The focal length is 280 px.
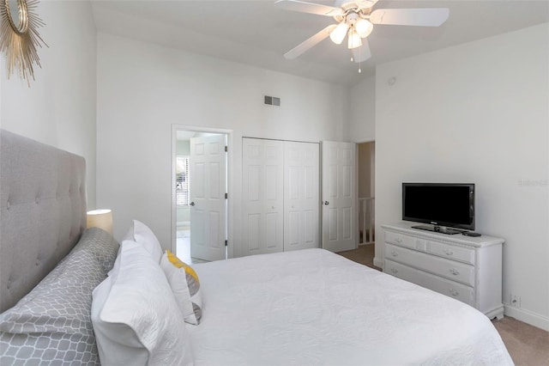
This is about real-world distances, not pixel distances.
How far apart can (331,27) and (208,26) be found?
5.27ft

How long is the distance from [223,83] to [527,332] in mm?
4339

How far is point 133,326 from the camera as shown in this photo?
769 mm

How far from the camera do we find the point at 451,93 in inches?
128

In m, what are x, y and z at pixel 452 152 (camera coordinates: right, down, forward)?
(2.09, -0.36, 3.24)

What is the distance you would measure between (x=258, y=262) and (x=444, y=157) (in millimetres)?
2582

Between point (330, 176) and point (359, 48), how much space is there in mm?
2721

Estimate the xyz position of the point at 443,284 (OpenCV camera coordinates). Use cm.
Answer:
(173, 104, 283)

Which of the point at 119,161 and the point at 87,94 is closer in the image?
the point at 87,94

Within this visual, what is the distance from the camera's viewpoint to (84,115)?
248cm

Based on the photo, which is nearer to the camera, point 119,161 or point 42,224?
point 42,224

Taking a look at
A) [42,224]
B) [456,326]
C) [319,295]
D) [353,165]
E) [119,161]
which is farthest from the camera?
[353,165]

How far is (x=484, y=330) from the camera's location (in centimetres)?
139

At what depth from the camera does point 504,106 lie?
282 cm

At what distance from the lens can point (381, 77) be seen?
157 inches

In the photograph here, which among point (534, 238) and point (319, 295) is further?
point (534, 238)

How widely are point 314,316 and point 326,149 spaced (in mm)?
3620

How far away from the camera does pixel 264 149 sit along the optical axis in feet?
14.1

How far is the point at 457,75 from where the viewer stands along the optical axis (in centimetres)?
319

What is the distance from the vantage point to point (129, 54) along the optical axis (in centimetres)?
338

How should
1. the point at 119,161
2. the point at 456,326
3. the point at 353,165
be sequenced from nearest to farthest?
the point at 456,326 < the point at 119,161 < the point at 353,165

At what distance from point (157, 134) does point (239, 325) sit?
114 inches

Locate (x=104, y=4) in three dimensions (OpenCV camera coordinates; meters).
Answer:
(-1.65, -1.72, 2.67)
